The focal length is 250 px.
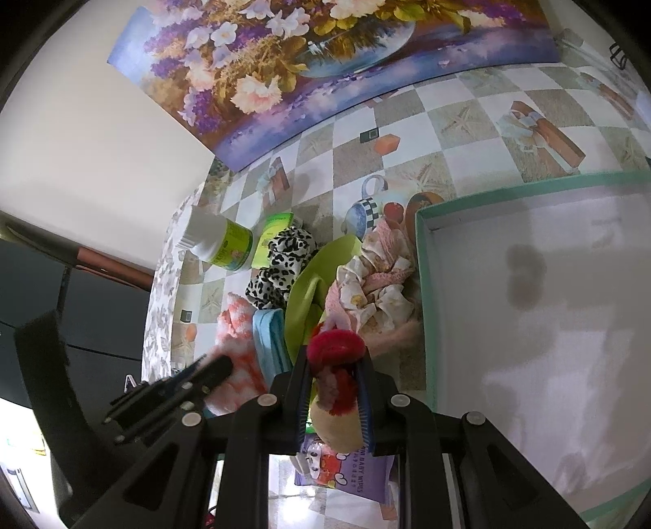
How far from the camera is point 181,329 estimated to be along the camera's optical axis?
0.358 metres

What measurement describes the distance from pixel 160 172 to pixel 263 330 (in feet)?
2.083

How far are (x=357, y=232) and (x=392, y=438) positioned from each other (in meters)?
0.187

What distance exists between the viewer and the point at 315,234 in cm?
25.6

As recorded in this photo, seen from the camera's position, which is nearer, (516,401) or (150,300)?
(516,401)

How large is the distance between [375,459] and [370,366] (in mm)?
103

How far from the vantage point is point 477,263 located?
153 mm

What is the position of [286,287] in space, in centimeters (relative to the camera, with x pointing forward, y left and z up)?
(20.6, 3.6, 0.0)

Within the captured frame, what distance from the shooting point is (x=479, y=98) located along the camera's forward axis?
0.173 metres

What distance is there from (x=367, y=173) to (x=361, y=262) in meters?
0.117

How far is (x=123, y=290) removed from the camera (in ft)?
3.590

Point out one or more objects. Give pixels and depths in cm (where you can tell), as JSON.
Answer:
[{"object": "flower painting", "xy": [285, 61]}, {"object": "red-and-white plush toy", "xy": [336, 346], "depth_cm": 10.5}, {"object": "pink floral cloth", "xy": [379, 277], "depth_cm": 17.2}]

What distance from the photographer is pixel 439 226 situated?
0.172 metres

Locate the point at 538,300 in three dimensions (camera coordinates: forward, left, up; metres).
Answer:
(0.122, -0.137, -0.009)

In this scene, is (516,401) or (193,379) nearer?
(516,401)

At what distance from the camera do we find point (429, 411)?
70mm

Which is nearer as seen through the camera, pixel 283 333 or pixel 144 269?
pixel 283 333

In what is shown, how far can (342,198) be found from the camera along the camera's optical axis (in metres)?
0.247
